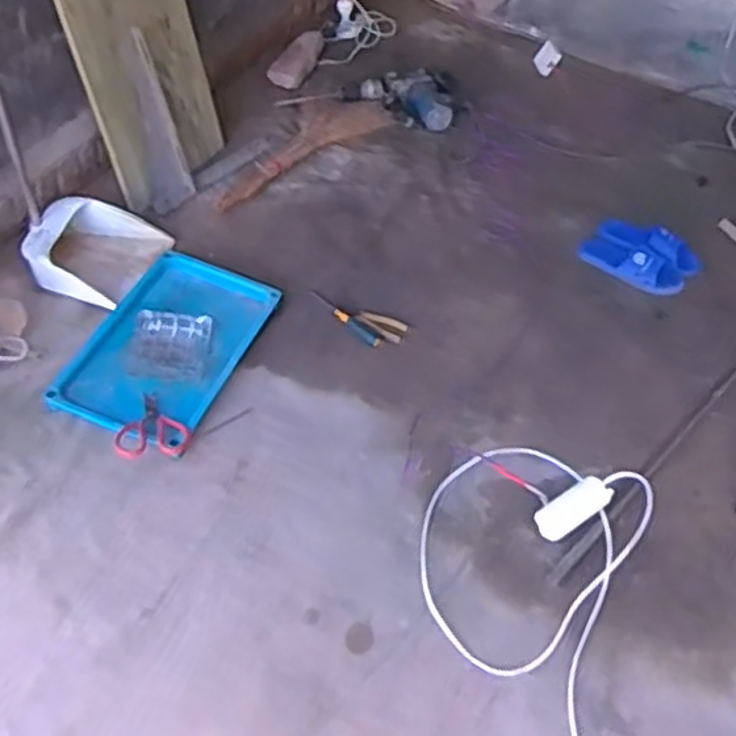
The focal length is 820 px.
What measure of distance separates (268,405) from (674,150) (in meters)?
1.37

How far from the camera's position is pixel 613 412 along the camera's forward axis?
1.63 m

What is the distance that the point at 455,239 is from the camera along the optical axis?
192.9 centimetres

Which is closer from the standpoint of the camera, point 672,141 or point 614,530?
point 614,530

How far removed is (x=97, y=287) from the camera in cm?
170.9

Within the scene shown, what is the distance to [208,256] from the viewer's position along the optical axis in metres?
1.83

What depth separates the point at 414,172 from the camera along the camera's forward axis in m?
2.06

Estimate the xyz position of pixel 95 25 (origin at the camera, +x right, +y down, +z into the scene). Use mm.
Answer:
(-571, -719, 1660)

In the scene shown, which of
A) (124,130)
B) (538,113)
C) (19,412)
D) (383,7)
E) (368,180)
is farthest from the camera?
(383,7)

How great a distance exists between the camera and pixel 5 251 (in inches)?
65.84

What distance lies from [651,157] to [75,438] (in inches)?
63.54

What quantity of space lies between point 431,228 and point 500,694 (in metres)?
1.05

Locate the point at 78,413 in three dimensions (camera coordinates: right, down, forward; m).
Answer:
(-0.533, 0.076, 1.549)

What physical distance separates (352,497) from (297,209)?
0.78 metres

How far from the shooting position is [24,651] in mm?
1344

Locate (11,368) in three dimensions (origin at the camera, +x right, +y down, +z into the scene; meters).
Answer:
(-0.686, -0.006, 1.612)

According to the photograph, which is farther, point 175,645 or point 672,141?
point 672,141

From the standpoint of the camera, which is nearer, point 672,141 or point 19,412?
point 19,412

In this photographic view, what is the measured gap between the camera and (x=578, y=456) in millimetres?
1555

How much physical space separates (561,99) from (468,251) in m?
0.75

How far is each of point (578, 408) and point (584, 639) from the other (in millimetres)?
458

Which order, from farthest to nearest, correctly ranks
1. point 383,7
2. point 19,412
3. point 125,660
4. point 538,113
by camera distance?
point 383,7 > point 538,113 > point 19,412 > point 125,660

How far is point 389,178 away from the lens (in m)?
2.04
